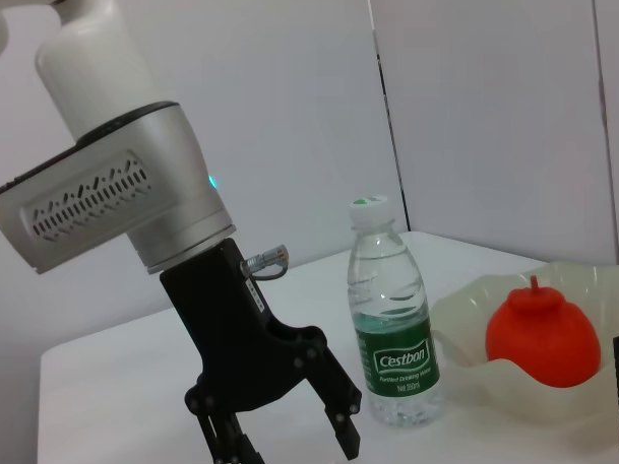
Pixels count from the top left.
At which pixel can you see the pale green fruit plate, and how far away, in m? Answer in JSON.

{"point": [469, 309], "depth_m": 0.564}

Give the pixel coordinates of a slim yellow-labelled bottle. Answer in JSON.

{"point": null}

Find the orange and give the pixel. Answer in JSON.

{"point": [542, 339]}

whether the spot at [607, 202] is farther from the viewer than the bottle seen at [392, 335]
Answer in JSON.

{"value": true}

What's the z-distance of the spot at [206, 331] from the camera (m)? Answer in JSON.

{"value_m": 0.358}

